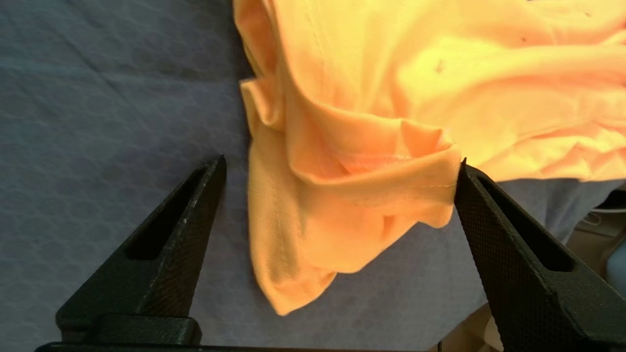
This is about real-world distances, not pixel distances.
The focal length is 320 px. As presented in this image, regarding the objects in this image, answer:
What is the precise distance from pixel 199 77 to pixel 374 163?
7.5 cm

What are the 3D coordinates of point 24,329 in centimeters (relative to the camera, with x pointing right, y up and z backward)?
(-9.7, -5.0, -10.4)

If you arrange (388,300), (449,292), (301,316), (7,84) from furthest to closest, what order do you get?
(449,292) → (388,300) → (301,316) → (7,84)

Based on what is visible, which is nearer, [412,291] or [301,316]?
[301,316]

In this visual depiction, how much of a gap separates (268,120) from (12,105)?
0.08m

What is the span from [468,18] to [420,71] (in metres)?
0.04

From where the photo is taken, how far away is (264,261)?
128mm

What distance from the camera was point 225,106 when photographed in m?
0.13

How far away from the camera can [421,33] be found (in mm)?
137

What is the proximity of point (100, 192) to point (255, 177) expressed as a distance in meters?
0.06

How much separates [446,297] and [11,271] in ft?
0.78

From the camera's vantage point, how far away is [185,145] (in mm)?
123

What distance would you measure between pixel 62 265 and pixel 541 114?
23.0 cm

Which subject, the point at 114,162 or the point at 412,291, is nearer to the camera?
the point at 114,162

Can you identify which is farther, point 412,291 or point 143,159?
point 412,291

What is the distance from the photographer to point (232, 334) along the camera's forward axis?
0.470 ft

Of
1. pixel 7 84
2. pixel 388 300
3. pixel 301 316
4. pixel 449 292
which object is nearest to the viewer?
pixel 7 84

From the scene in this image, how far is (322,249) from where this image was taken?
0.411 ft

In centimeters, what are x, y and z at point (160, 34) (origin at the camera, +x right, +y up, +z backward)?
(-5.8, 5.4, -11.6)

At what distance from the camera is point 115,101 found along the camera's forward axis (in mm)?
111

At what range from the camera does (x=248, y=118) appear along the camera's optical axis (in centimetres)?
12.7

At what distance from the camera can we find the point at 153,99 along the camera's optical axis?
11.6cm

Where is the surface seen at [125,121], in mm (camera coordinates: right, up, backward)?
(-68, 21, -113)
